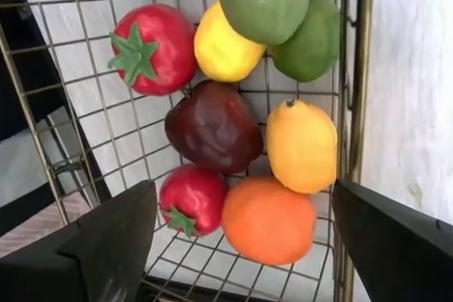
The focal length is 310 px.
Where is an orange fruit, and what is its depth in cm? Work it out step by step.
Position in the image: (268, 212)
Edge pixels: (226, 199), (311, 243)
Apparent span = √((311 − 226)² + (243 − 199)²) = 96 px
Physical span ≈ 7.3 cm
Distance from the camera = focal length × physical span / apparent span = 310 × 7.3 / 96 = 23.6 cm
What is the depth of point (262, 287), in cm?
35.9
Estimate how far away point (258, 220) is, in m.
0.235
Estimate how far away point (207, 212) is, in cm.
27.0
